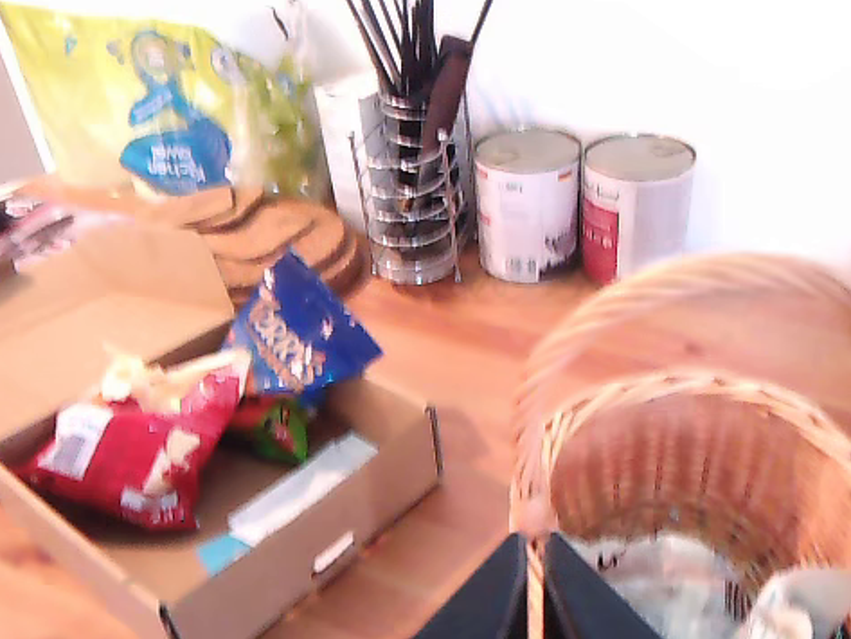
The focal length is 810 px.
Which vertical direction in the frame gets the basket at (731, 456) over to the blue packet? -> Up.
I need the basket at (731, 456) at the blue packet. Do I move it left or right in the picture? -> Left.
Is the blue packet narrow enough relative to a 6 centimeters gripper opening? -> No.
